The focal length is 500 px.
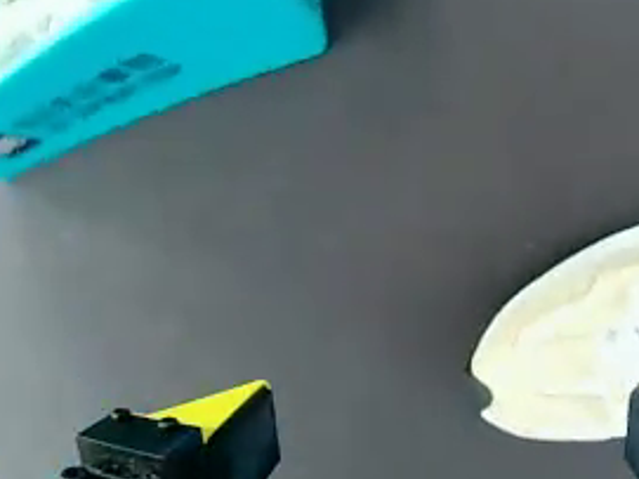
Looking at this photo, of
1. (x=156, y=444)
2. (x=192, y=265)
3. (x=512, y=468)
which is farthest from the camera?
(x=192, y=265)

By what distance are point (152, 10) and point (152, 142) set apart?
16.1cm

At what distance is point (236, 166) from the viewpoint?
33.4 centimetres

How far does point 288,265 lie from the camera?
0.325 meters

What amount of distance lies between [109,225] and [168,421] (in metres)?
0.323

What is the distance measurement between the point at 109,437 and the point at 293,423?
269mm

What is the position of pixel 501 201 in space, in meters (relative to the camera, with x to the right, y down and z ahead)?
(0.105, -0.022, 0.275)

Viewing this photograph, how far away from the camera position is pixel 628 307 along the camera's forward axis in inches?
7.46

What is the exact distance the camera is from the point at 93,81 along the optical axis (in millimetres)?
270

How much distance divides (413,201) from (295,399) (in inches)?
6.16

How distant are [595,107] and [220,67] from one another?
231mm

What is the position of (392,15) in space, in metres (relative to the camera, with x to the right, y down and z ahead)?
(0.041, -0.141, 0.290)

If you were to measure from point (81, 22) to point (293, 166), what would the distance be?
0.534ft

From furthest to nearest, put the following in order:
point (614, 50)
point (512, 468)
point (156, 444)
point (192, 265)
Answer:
point (192, 265)
point (512, 468)
point (614, 50)
point (156, 444)

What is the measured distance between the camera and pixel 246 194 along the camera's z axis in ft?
1.090

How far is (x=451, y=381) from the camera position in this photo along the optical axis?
29.3 centimetres

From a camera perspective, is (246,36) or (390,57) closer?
(246,36)

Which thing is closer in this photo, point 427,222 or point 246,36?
point 246,36

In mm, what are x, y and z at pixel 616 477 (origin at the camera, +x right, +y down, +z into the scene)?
(182, 164, 259)

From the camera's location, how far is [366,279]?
307 millimetres

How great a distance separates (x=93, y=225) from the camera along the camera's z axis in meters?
0.387

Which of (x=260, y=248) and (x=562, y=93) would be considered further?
(x=260, y=248)

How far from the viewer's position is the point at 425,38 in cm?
28.4
